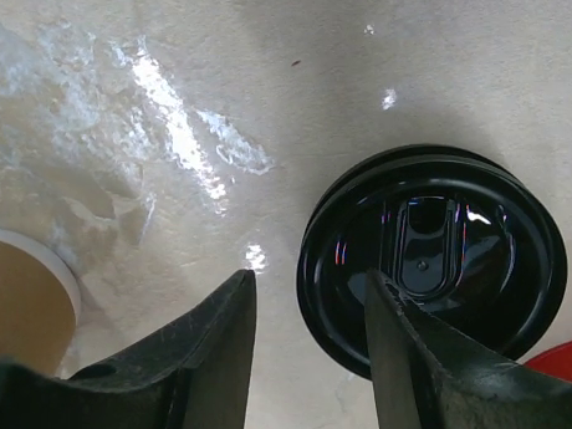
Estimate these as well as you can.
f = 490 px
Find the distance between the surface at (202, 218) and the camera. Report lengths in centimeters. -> ~19.7 cm
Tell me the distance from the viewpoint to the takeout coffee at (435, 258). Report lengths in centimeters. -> ~17.3 cm
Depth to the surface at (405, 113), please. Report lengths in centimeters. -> ~17.5 cm
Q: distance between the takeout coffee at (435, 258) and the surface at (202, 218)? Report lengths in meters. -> ~0.091 m
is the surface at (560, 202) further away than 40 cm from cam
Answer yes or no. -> no
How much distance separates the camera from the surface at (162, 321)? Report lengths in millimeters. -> ~219 mm
